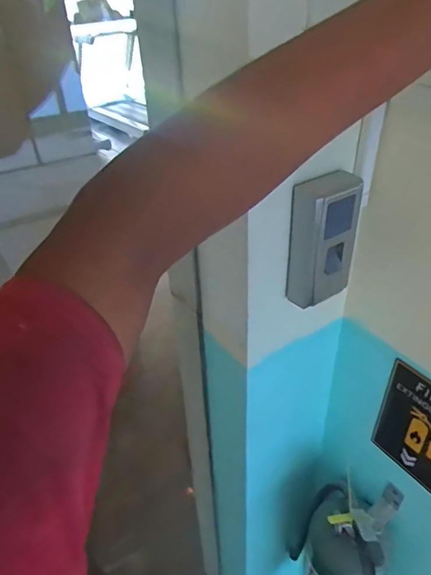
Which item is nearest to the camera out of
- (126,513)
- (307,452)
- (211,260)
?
(211,260)

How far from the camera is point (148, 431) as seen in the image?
1.833 m

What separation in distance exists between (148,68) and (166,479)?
1.517 m

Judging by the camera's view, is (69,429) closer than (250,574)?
Yes

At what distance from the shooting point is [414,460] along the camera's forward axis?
62.6 centimetres

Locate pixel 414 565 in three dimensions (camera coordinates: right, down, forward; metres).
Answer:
(0.510, 0.711, 1.100)

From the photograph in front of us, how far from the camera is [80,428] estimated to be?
194mm

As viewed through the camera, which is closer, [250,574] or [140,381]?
[250,574]

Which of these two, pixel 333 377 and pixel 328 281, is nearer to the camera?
pixel 328 281

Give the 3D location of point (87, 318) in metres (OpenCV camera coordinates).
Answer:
(-0.057, 0.014, 0.191)

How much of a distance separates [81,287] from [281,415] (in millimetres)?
600

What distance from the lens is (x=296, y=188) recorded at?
456 millimetres

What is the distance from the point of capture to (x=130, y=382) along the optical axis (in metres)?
1.852

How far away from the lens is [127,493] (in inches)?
66.40

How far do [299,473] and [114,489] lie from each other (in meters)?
1.112

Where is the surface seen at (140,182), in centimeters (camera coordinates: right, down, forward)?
(-3.9, -5.5, 22.6)

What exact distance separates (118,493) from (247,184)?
174.6 cm

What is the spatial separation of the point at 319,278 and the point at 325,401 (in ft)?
1.147

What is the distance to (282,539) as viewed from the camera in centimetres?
100.6

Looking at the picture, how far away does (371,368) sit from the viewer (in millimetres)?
739

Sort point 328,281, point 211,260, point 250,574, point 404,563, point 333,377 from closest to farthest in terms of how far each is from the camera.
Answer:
point 328,281, point 211,260, point 333,377, point 250,574, point 404,563

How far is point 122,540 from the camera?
149.7cm

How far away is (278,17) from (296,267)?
0.828 ft
